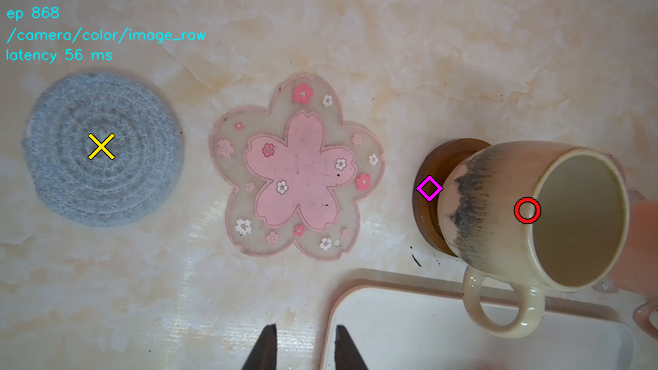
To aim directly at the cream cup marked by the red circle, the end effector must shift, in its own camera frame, up.
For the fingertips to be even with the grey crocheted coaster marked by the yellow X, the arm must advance 11.9 cm.
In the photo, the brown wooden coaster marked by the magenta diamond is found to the right of the gripper.
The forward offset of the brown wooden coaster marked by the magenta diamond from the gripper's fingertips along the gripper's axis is 14.5 cm.
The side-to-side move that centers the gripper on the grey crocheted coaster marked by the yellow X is 14.9 cm to the left.
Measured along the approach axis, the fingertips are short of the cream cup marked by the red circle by 6.3 cm.
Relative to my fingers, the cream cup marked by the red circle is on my right.
